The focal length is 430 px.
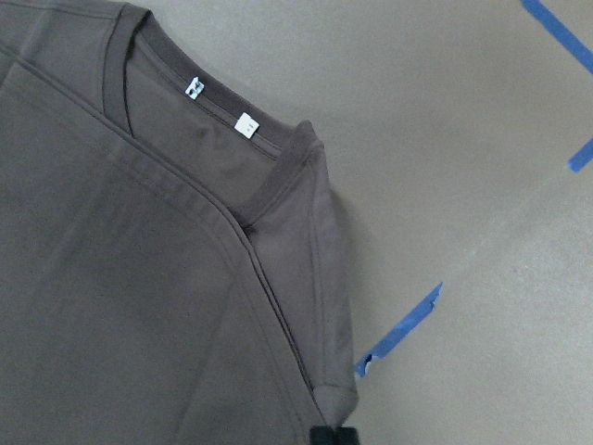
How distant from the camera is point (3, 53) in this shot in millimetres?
321

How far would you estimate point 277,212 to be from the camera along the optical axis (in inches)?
11.51

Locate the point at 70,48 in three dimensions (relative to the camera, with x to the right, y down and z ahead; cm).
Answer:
(-16.9, -12.8, 31.8)

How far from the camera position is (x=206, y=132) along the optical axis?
0.311 metres

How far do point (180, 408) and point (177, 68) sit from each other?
24.5 cm

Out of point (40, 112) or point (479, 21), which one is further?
point (40, 112)

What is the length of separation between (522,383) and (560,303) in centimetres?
6.1

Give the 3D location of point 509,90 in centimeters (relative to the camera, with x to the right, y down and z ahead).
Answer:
(14.4, -8.9, 29.2)

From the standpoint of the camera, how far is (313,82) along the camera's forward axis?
0.999ft

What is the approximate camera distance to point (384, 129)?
11.83 inches

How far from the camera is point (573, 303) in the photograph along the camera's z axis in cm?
29.0

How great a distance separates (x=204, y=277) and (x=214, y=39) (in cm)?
17.3

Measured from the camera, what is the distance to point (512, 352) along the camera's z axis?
295mm

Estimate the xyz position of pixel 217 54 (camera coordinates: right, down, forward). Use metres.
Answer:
(-0.058, -0.121, 0.310)

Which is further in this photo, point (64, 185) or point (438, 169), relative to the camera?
point (64, 185)

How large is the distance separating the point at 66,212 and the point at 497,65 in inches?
12.91

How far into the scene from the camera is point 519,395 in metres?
0.295

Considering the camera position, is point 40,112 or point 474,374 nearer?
point 474,374

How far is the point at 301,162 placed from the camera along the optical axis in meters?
0.286

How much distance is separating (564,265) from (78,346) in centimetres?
35.5

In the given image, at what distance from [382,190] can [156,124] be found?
0.171 metres
